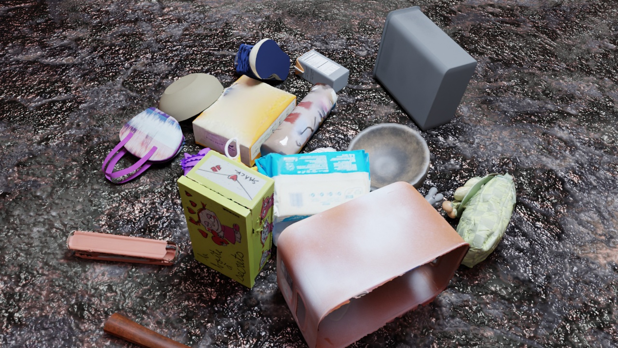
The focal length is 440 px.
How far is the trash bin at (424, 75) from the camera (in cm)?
103.7
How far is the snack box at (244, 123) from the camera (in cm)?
96.8
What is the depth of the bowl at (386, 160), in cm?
86.9
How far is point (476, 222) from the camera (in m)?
0.761
